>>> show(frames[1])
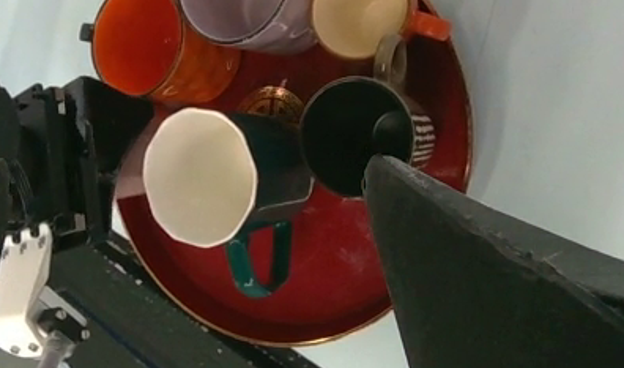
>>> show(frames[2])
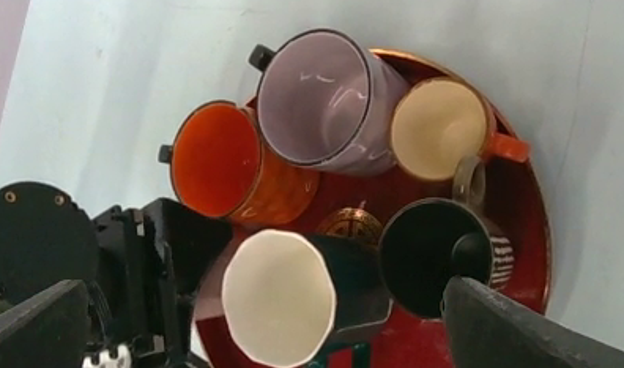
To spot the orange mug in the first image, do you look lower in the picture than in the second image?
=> no
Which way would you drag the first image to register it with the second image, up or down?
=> down
